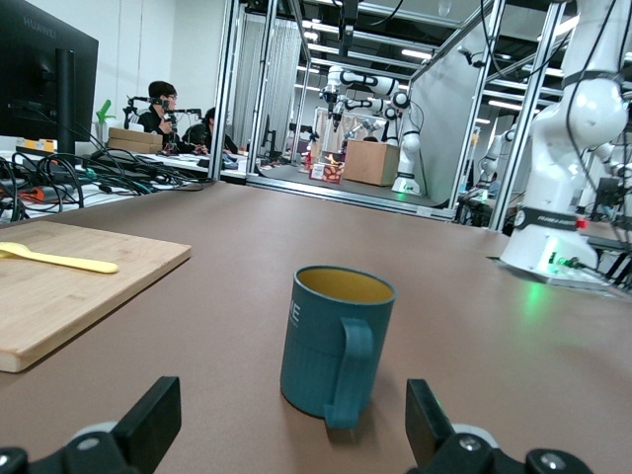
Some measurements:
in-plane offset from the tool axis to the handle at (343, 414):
right by 2.6 centimeters and down by 5.9 centimeters
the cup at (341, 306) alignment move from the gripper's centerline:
right by 2.5 centimeters and up by 1.1 centimeters
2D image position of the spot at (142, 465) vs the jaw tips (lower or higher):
lower
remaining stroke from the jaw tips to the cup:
9.3 centimeters
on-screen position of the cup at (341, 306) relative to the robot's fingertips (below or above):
above
